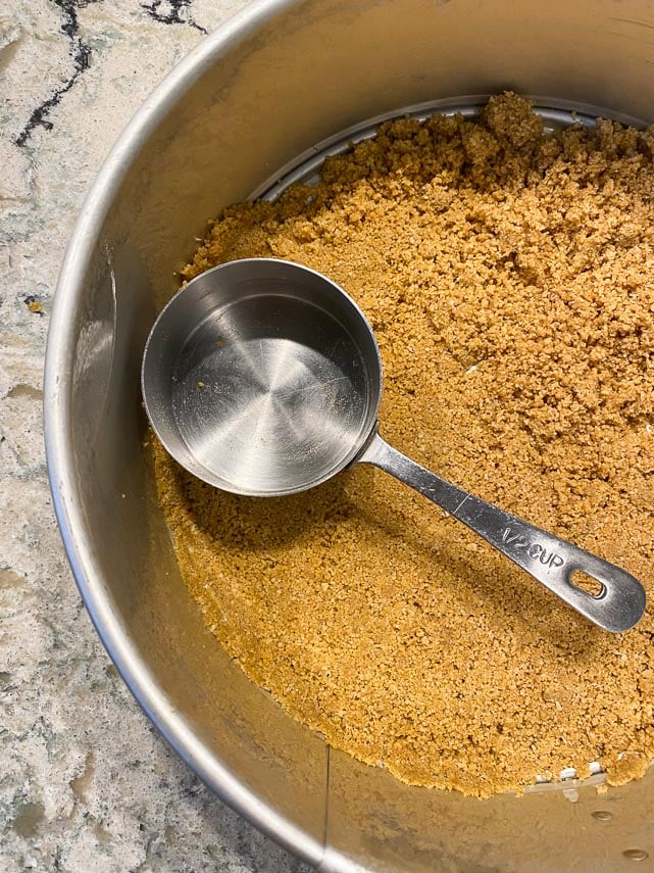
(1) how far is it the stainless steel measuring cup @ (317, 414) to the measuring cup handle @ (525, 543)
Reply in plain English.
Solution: The distance of the stainless steel measuring cup @ (317, 414) from the measuring cup handle @ (525, 543) is about 7.5 cm.
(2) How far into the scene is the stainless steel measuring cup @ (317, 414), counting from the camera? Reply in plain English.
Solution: The distance from the camera to the stainless steel measuring cup @ (317, 414) is 31.5 cm.
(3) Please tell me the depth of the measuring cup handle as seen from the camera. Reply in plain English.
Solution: The camera is separated from the measuring cup handle by 29.4 cm.
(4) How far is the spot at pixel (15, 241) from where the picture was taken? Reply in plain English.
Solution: In this image, the depth of the spot at pixel (15, 241) is roughly 32.6 cm.
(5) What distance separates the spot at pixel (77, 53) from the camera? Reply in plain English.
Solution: The spot at pixel (77, 53) is at a depth of 32.9 cm.
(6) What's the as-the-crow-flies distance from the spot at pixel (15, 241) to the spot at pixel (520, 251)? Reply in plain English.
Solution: The real-world distance between the spot at pixel (15, 241) and the spot at pixel (520, 251) is approximately 16.1 cm.
